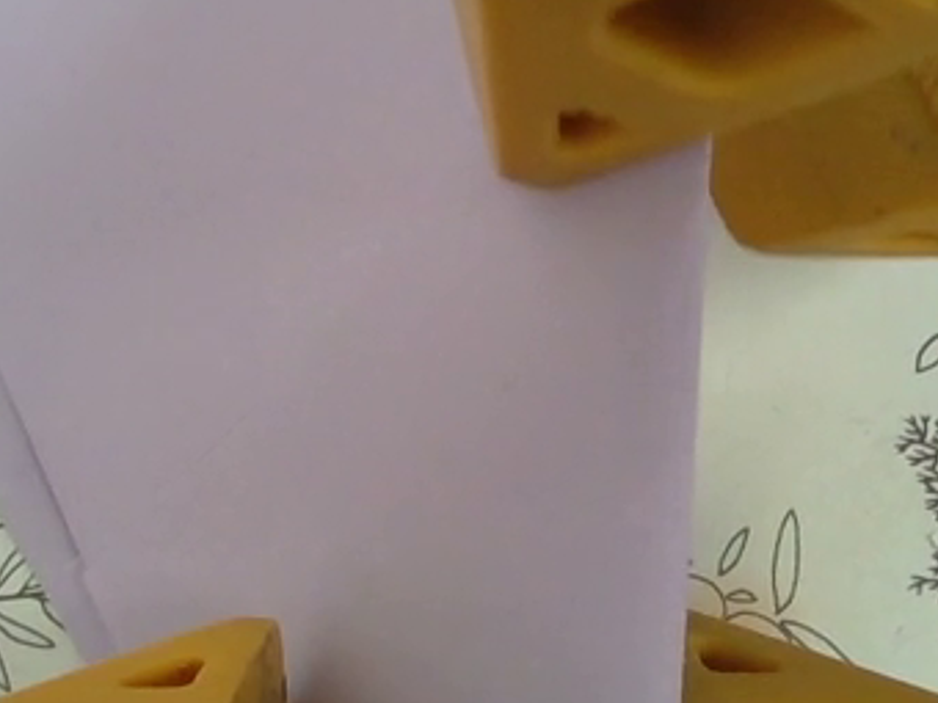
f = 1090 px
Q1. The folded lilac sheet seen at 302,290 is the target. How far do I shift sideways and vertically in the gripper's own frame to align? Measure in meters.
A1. left 0.013; up 0.029

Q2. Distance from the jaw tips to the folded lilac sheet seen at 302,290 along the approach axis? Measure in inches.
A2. 0.6

